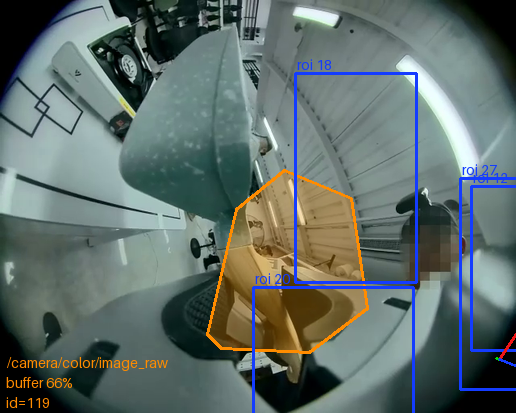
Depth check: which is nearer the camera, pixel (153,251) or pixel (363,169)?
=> Pixel (153,251).
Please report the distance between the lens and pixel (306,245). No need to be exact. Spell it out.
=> Three hundred forty-five centimetres.
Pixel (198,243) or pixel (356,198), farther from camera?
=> Pixel (198,243).
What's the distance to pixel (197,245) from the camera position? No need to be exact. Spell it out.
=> Two hundred twenty-two centimetres.
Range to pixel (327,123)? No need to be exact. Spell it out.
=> One hundred sixty-nine centimetres.
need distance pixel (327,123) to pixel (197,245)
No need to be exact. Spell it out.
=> Three hundred thirty-two centimetres.
